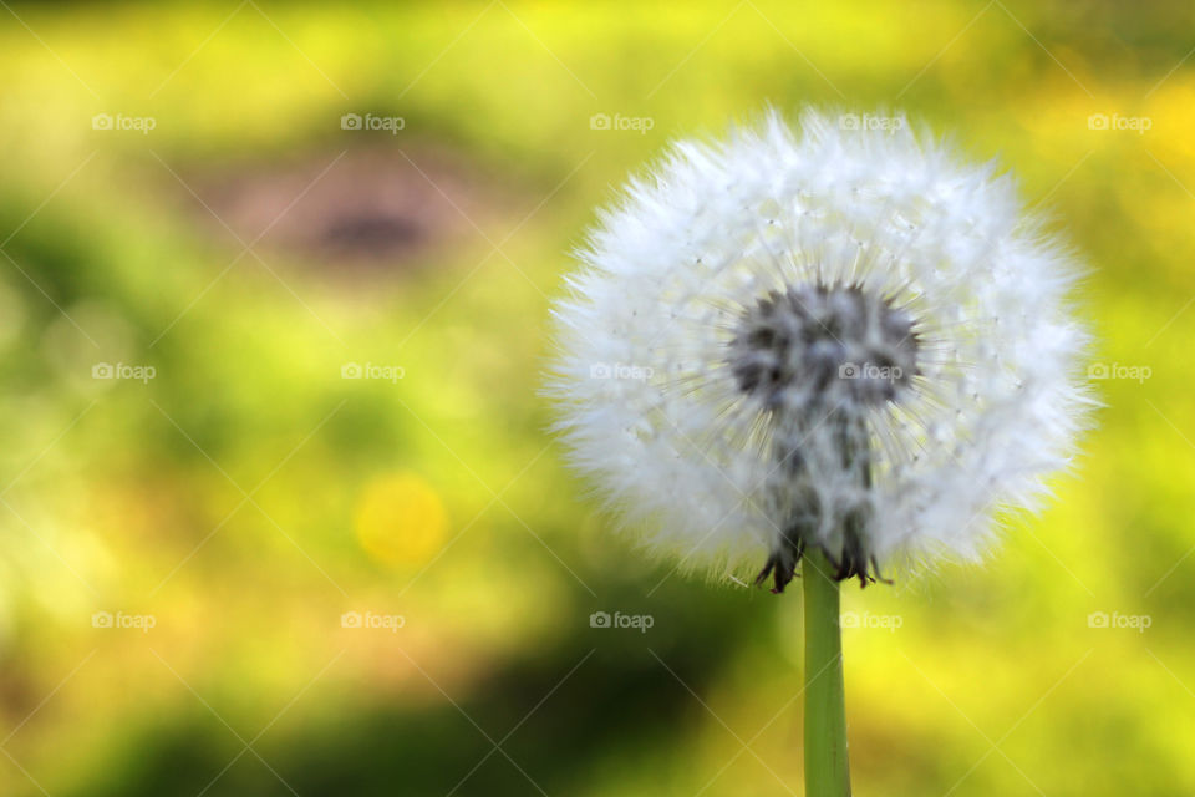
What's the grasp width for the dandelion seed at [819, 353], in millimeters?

45 millimeters

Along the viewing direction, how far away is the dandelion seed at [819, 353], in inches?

4 inches

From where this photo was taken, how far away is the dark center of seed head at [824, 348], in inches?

4 inches

